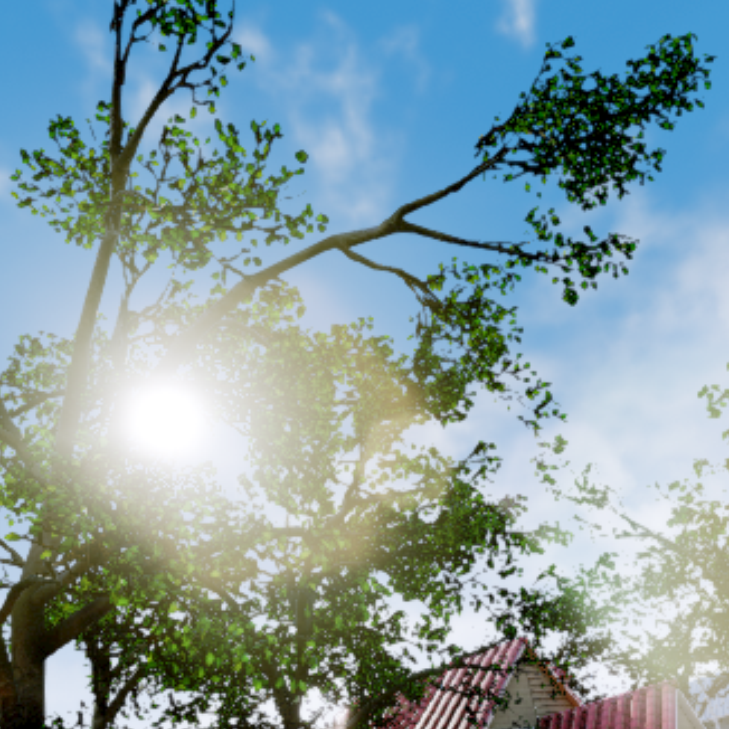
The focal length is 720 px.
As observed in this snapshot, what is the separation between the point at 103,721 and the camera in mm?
26364

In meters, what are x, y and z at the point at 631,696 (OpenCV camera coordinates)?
(9.02, 11.23, 21.73)

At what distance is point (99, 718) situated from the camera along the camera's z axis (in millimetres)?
26371

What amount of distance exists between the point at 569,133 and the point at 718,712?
46.3 meters

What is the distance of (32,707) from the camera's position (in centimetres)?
1578

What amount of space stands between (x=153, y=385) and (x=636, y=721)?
1752cm

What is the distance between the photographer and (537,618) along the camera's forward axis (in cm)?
1618

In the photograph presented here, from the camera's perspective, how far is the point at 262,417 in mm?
19058

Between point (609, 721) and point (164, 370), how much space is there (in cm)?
1751

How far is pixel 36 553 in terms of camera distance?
1767 cm

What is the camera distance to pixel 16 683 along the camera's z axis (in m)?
16.0

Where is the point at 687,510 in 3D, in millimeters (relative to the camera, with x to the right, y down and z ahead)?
(4646, 2103, 9484)

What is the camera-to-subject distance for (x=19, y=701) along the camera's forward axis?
15495 millimetres

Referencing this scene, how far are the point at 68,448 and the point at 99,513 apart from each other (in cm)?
624

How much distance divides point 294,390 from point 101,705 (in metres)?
16.2

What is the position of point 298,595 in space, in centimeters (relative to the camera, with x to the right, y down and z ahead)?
(-147, 550, 1655)

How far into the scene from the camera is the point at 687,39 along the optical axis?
54.7 feet
